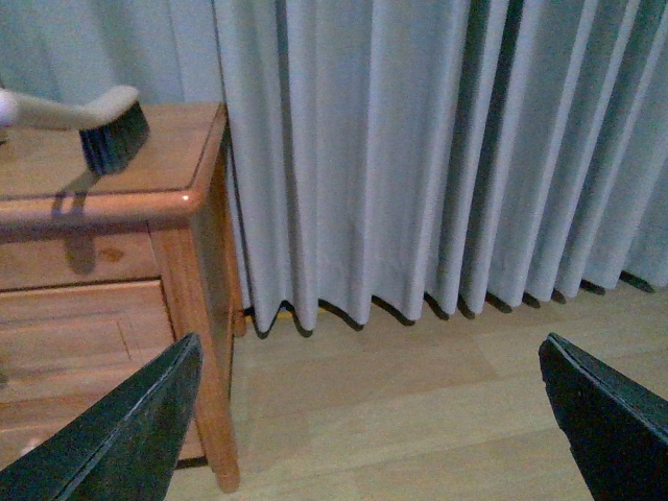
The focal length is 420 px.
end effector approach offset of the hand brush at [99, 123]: 34.3 centimetres
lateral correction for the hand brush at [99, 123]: Left
